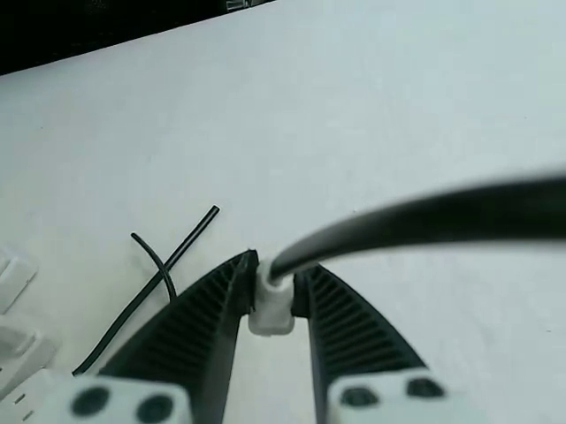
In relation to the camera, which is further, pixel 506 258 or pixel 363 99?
pixel 363 99

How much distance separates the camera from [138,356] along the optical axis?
0.086 metres

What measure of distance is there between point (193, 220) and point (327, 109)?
123 mm

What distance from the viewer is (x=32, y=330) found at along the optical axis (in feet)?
0.824

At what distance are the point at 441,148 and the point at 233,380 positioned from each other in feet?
0.622

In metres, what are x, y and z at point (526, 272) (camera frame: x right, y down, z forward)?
(0.135, 0.036, 0.218)

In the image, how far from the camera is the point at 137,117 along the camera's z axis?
31.9cm

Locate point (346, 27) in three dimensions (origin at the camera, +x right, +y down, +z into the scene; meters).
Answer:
(0.053, -0.139, 0.315)

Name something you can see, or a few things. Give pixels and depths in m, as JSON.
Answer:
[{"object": "small white held plug", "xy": [271, 309], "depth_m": 0.121}]

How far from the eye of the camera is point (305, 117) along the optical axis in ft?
0.941

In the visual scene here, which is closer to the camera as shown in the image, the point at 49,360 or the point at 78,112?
the point at 49,360

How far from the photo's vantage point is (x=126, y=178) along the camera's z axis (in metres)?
0.296

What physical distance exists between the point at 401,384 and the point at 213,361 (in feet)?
0.129

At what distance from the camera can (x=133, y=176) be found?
0.295 m

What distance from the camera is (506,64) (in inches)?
10.92

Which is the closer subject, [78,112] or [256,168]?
[256,168]

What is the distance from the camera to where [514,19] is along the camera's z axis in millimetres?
291

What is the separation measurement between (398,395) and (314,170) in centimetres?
20.1
